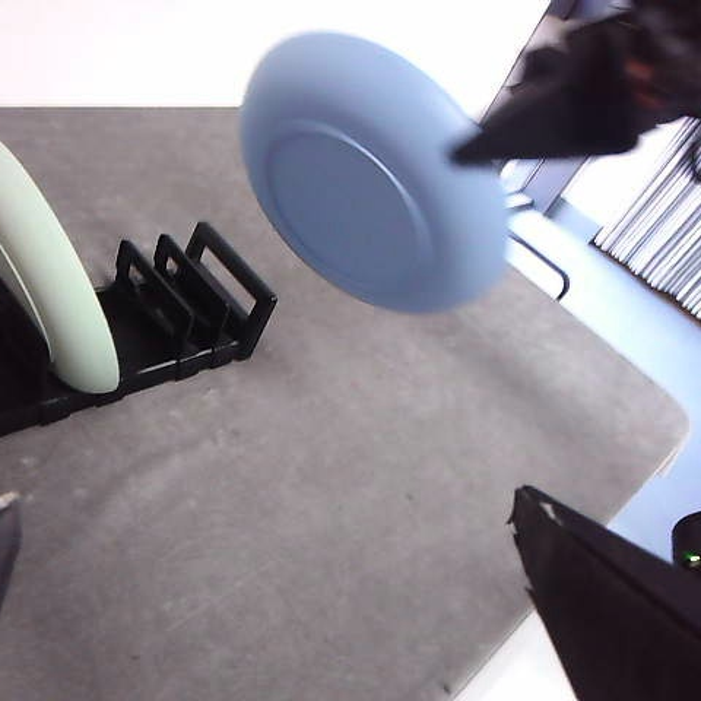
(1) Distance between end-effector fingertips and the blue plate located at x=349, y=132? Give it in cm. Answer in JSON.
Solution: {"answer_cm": 28.5}
